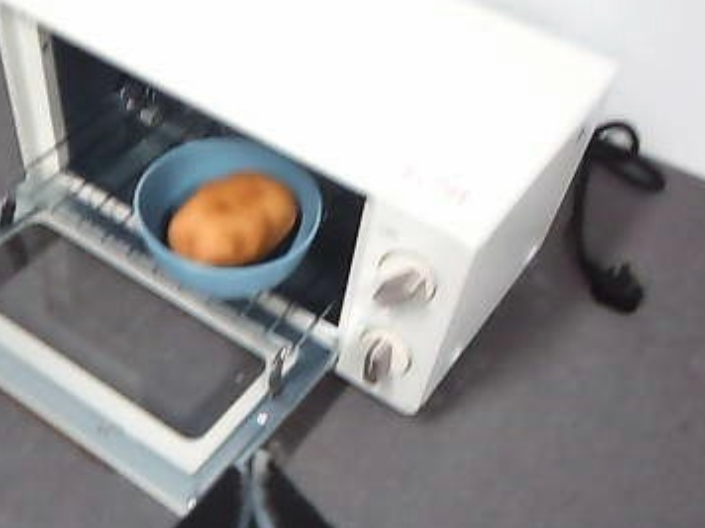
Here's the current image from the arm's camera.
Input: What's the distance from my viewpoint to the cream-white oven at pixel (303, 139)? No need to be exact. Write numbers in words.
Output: Fifty-one centimetres
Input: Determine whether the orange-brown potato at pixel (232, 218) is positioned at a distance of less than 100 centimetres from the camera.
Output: Yes
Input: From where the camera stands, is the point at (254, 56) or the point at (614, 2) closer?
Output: The point at (254, 56)
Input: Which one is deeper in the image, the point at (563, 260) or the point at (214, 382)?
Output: The point at (563, 260)
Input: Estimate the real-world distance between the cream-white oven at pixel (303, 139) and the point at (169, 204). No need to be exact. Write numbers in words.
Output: Twelve centimetres
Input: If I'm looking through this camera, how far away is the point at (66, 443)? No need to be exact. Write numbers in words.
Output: Fifty-nine centimetres
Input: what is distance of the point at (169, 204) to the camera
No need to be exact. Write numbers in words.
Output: Fifty-nine centimetres
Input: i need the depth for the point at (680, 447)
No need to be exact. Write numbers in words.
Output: Sixty-seven centimetres
